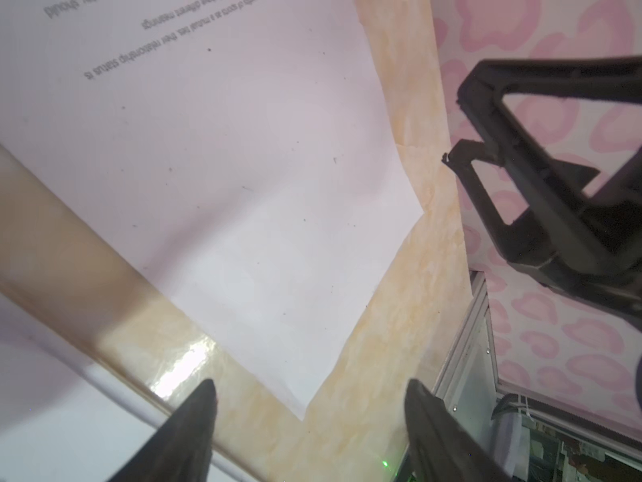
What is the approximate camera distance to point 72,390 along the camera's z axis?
0.329ft

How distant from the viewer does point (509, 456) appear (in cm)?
54.8

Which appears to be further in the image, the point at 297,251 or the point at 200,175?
the point at 297,251

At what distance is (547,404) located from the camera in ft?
1.750

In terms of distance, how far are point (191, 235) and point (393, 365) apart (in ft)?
0.769

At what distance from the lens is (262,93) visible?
15.0 cm

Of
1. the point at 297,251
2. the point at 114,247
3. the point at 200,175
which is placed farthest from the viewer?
the point at 297,251

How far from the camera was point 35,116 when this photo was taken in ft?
0.292

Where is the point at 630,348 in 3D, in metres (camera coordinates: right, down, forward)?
(0.442, 0.143, 0.406)

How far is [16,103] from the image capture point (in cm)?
8.6

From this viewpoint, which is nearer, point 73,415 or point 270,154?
point 73,415

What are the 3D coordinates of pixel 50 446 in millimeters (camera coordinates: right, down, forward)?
(-102, 72, 97)

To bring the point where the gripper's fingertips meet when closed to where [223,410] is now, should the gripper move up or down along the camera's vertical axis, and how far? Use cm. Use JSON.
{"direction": "down", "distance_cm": 3.7}

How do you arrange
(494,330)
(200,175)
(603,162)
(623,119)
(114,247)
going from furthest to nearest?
(494,330), (603,162), (623,119), (200,175), (114,247)

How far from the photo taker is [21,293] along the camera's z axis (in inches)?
3.52

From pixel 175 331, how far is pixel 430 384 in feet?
1.072

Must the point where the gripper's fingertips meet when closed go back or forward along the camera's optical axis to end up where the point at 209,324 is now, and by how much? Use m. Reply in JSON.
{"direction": "forward", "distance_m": 0.044}

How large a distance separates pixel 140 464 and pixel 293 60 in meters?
0.184

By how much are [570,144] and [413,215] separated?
0.209 metres

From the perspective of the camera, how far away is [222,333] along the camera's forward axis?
0.473 feet

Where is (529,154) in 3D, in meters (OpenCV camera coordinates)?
(0.068, -0.027, 0.091)

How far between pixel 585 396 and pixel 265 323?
2.061ft

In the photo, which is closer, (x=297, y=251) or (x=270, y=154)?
(x=270, y=154)

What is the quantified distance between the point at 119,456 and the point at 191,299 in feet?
0.220

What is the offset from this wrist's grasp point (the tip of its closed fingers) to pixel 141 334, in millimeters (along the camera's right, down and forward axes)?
(-75, -12, 23)

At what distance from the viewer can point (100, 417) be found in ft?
0.352

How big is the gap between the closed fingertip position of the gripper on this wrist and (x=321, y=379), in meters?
0.118
